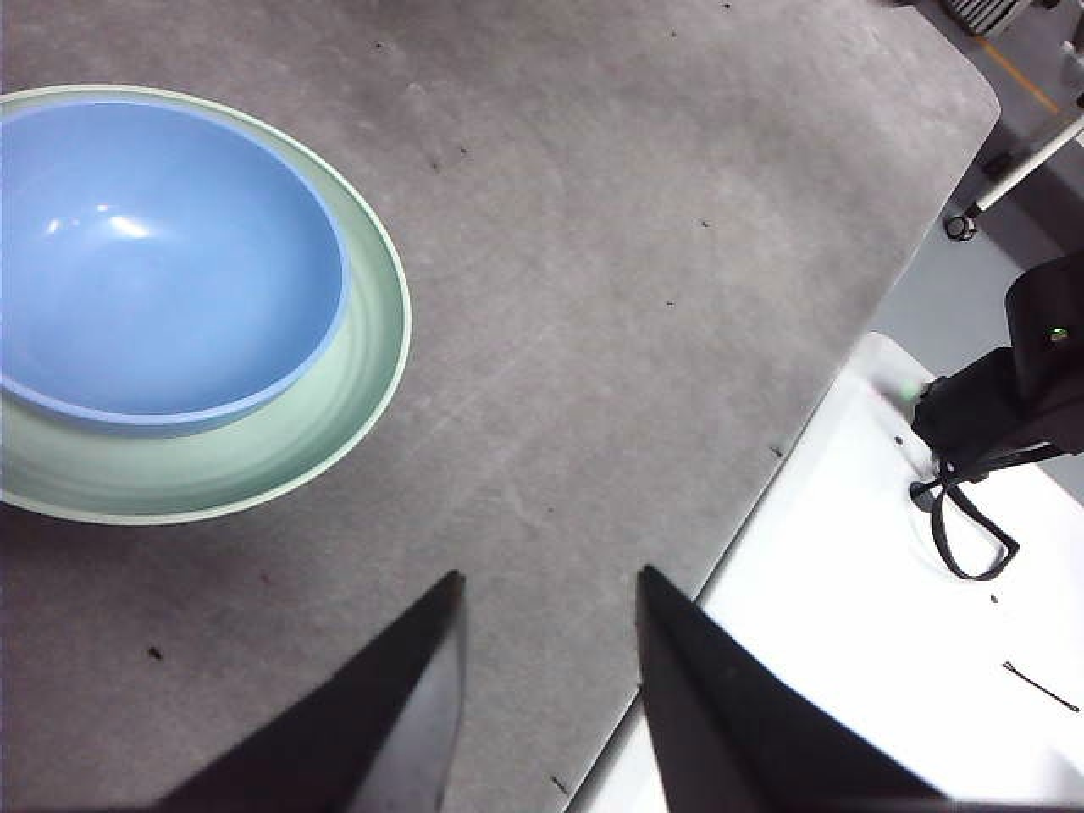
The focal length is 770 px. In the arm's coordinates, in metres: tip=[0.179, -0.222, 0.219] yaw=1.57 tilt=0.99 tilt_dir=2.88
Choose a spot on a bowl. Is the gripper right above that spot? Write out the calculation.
Bowl: at (154, 254)
Going straight down, the gripper lands at: (359, 772)
Error right in the picture ≈ -0.110 m
Error up in the picture ≈ 0.174 m
Picture right, in the arm's axes = (cos(yaw), sin(yaw)) = (cos(1.57), sin(1.57)) = (0.001, 1.000)
Picture up, in the arm's axes = (-sin(yaw), cos(yaw)) = (-1.000, 0.001)
Move = error right × picture right + error up × picture up = -0.110 × (0.001, 1.000) + 0.174 × (-1.000, 0.001) = (-0.174, -0.110) m
Goal = tip + move = (0.179, -0.222) + (-0.174, -0.110) = (0.005, -0.332) m
Length of the move = √((-0.174)² + (-0.110)²) = 0.206 m
Lined up (within 0.02 m)? 0.206 ≥ 0.02, so no
